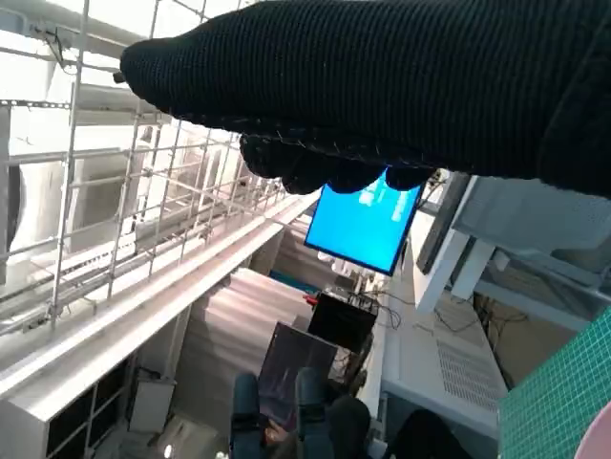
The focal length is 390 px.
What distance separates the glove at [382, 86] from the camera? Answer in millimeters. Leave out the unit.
58
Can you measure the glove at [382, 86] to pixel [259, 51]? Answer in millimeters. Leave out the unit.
22
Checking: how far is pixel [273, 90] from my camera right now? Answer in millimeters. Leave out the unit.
64
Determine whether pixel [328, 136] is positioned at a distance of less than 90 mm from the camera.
yep
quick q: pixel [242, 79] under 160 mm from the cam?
yep
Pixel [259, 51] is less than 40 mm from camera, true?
nope
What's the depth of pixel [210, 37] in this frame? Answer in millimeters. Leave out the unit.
68
